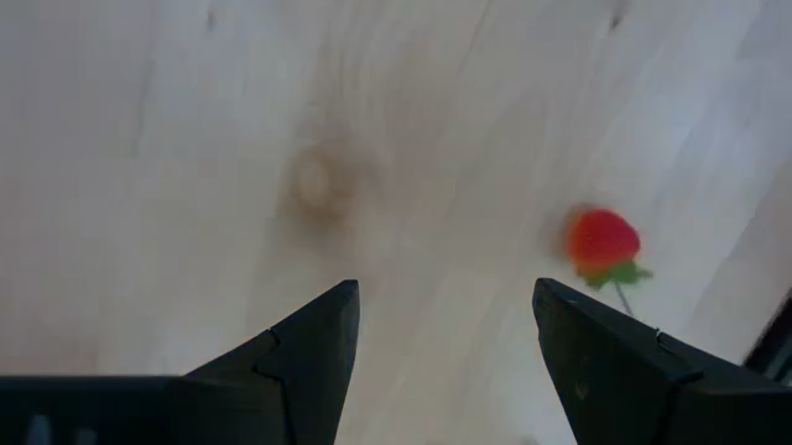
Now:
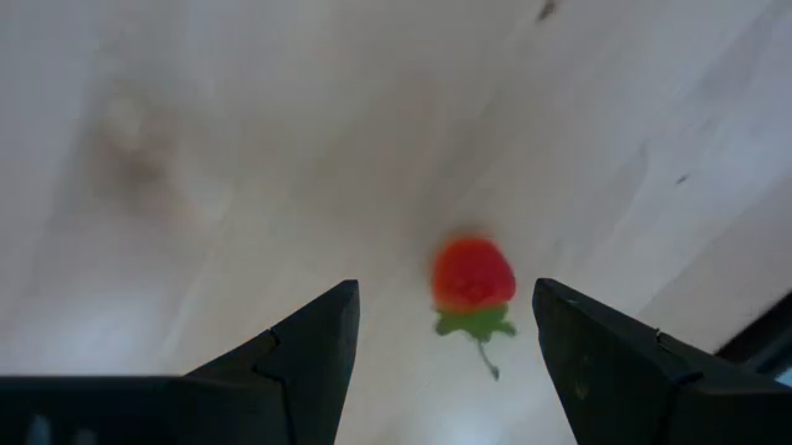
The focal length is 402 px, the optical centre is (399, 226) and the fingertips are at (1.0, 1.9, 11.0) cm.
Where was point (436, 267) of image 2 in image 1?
[572, 239]
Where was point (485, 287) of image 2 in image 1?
[615, 246]
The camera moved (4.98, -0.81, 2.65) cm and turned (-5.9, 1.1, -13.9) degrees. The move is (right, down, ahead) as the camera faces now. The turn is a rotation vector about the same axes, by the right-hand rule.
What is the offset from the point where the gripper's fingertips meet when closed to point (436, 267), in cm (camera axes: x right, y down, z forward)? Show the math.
In image 1: (572, 239)
Lens distortion: small
Corrected for the turn = (572, 239) rotated by (5.9, -1.1, 13.9) degrees = (559, 238)
Disparity in x = 559 - 436 = 123 px
Pixels from centre = 559 - 399 = 160 px
Depth = (focal length * move right - pixels from centre * move ahead) / disparity = (402 * 4.98 - 160 * 2.65) / 123 = (2001.96 - 424) / 123 = 1577.96 / 123 = 12.8 cm
Right of the camera = (x - centre x) * depth / focal length = (436 - 399) * 12.8 / 402 = 1.2 cm
Down from the camera = (y - centre y) * depth / focal length = (267 - 226) * 12.8 / 402 = 1.3 cm
From the fingertips = (right, down, depth) - fingertips = (1.2, 1.3, 12.8) - (1.0, 1.9, 11.0) = (0.2, -0.6, 1.8) cm
Would the fingertips close on that exact spot? no
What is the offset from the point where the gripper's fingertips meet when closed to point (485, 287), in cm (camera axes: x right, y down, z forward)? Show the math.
In image 1: (615, 246)
Lens distortion: small
Corrected for the turn = (615, 246) rotated by (5.9, -1.1, 13.9) degrees = (598, 255)
Disparity in x = 598 - 485 = 113 px
Pixels from centre = 598 - 399 = 199 px
Depth = (focal length * move right - pixels from centre * move ahead) / disparity = (402 * 4.98 - 199 * 2.65) / 113 = (2001.96 - 527.35) / 113 = 1474.61 / 113 = 13.0 cm
Right of the camera = (x - centre x) * depth / focal length = (485 - 399) * 13.0 / 402 = 2.8 cm
Down from the camera = (y - centre y) * depth / focal length = (287 - 226) * 13.0 / 402 = 2.0 cm
From the fingertips = (right, down, depth) - fingertips = (2.8, 2.0, 13.0) - (1.0, 1.9, 11.0) = (1.8, 0.1, 2.0) cm
Would the fingertips close on that exact spot? no
